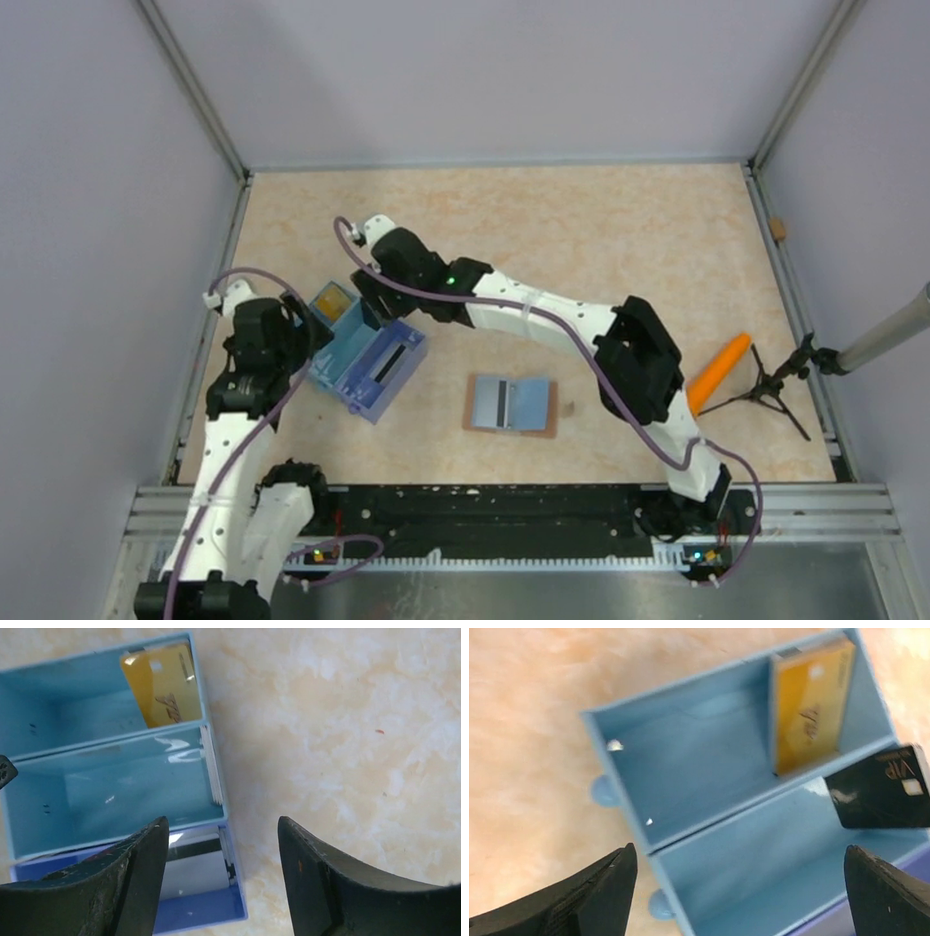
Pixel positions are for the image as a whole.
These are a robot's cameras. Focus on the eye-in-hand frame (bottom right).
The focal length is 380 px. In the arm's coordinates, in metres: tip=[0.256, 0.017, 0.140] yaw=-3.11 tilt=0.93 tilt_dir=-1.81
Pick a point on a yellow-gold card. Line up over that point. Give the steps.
Yellow-gold card: at (809, 703)
Where the gripper would land: (678, 835)
Error right in the image: about 0.074 m
Error up in the image: about 0.087 m
Image right, in the arm's axes = (cos(yaw), sin(yaw)) = (cos(-3.11), sin(-3.11)) = (-1.000, -0.032)
Image up, in the arm's axes = (-sin(yaw), cos(yaw)) = (0.032, -1.000)
Move = error right * image right + error up * image up = 0.074 * (-1.000, -0.032) + 0.087 * (0.032, -1.000) = (-0.071, -0.089) m
Goal = tip + move = (0.256, 0.017) + (-0.071, -0.089) = (0.185, -0.072) m
Distance to move = sqrt((-0.071)^2 + (-0.089)^2) = 0.114 m
Already lined up (within 0.02 m)? 0.114 >= 0.02, so no
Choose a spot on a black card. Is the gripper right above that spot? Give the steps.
Black card: at (886, 789)
Where the gripper would land: (678, 835)
Error right in the image: about 0.124 m
Error up in the image: about 0.032 m
Image right, in the arm's axes = (cos(yaw), sin(yaw)) = (cos(-3.11), sin(-3.11)) = (-1.000, -0.032)
Image up, in the arm's axes = (-sin(yaw), cos(yaw)) = (0.032, -1.000)
Move = error right * image right + error up * image up = 0.124 * (-1.000, -0.032) + 0.032 * (0.032, -1.000) = (-0.123, -0.036) m
Goal = tip + move = (0.256, 0.017) + (-0.123, -0.036) = (0.133, -0.019) m
Distance to move = sqrt((-0.123)^2 + (-0.036)^2) = 0.128 m
Lined up (within 0.02 m)? 0.128 >= 0.02, so no
